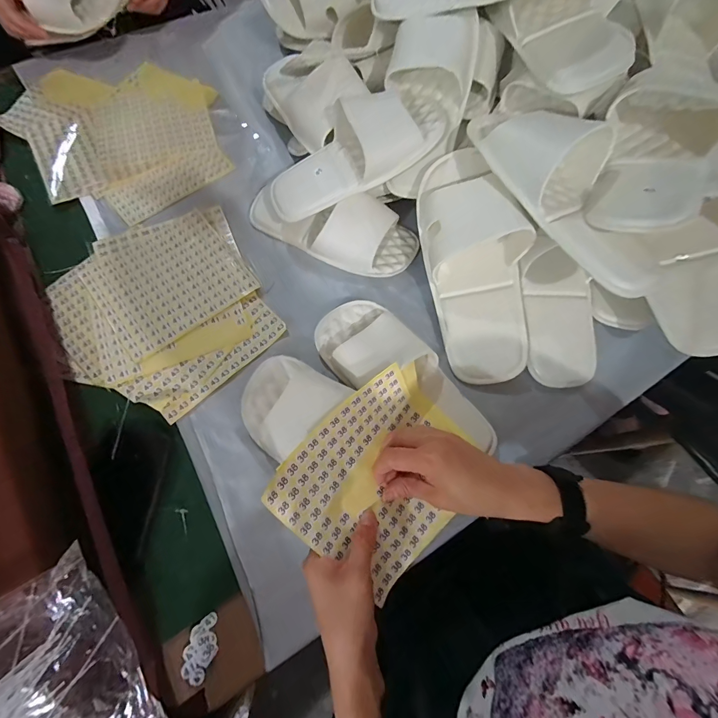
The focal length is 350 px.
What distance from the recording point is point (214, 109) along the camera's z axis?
0.554m

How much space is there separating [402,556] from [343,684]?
104mm

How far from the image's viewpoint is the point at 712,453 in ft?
2.070

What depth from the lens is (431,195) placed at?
16.81 inches

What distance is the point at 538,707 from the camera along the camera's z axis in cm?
23.4

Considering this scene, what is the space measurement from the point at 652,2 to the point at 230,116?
1.934ft

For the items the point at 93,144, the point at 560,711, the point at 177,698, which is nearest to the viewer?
the point at 560,711

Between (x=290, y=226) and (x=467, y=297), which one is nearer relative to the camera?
(x=467, y=297)

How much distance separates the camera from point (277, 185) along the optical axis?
448 mm

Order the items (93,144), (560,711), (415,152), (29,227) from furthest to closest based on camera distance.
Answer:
1. (93,144)
2. (29,227)
3. (415,152)
4. (560,711)

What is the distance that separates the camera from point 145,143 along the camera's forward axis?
52.9 cm

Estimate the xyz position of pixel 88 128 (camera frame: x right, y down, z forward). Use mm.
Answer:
(-411, -351, 536)

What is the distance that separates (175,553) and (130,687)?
0.120m

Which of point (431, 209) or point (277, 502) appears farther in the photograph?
point (431, 209)

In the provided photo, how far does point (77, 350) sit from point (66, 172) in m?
0.289

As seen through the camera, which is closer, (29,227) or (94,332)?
(94,332)

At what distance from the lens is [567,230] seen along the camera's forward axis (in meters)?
0.352

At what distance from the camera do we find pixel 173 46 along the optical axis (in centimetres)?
65.6

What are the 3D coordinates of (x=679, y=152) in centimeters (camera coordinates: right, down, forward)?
(33.7, -21.7, 37.0)

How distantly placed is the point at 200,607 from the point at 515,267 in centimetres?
47.9

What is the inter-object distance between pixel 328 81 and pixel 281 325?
0.304 m

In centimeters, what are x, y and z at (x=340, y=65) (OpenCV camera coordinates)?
(-2.3, -36.6, 43.9)

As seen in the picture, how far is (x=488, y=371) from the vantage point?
401 mm
